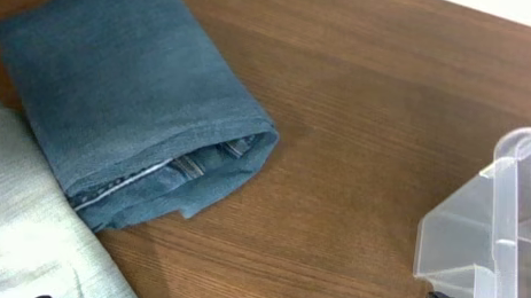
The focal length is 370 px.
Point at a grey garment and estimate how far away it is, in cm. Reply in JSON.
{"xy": [156, 134], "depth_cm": 30.4}
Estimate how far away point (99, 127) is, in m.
0.31
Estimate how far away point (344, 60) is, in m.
0.43
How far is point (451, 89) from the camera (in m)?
0.43
